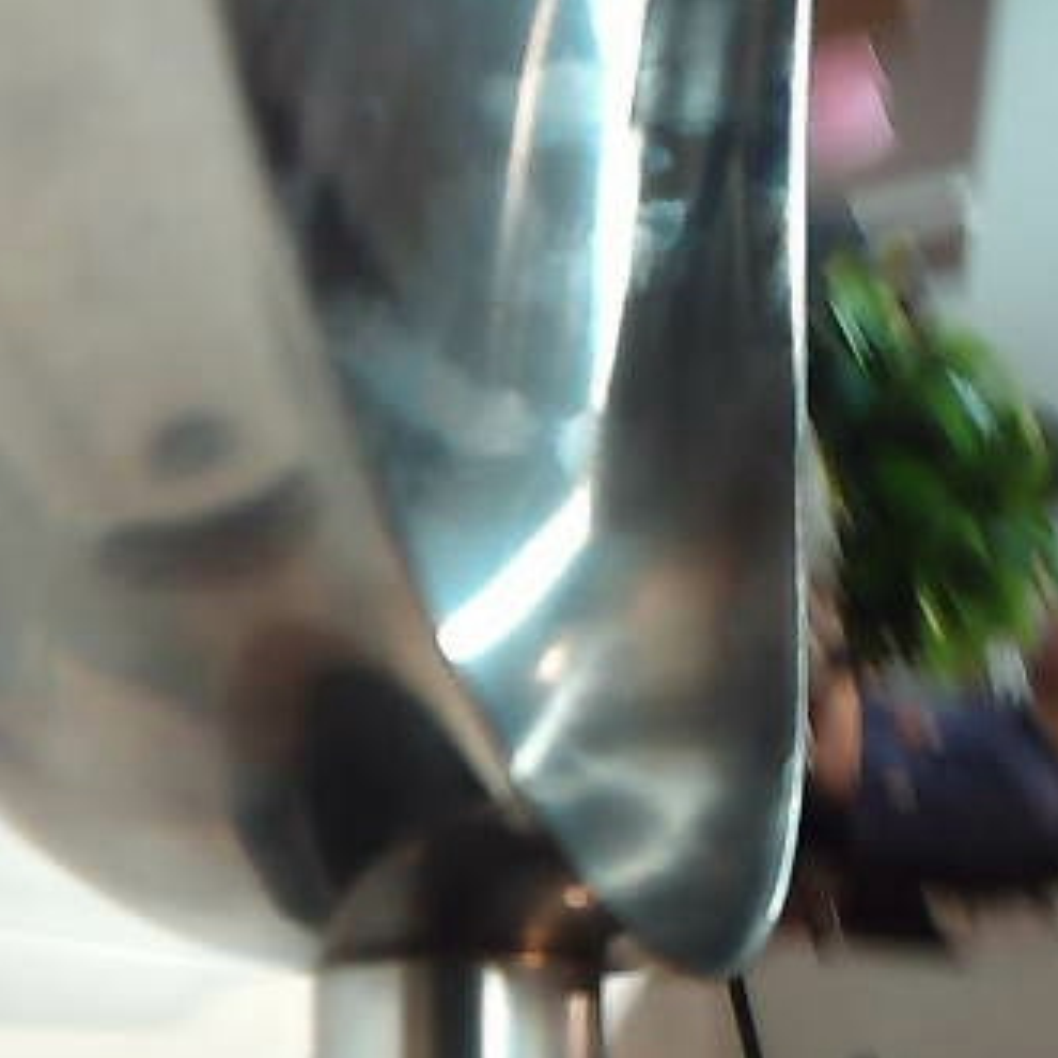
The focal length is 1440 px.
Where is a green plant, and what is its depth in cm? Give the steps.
Location: (950, 472)
Opposite edges: (928, 322), (979, 668)
Span in pixels = √((979 − 928)² + (668 − 322)²) = 350 px
Actual span ≈ 22.1 cm
Distance from the camera = focal length × actual span / span in pixels = 1440 × 22.1 / 350 = 90.9 cm
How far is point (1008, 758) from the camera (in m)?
2.09
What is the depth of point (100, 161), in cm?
7.4
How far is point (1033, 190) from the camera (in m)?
3.37
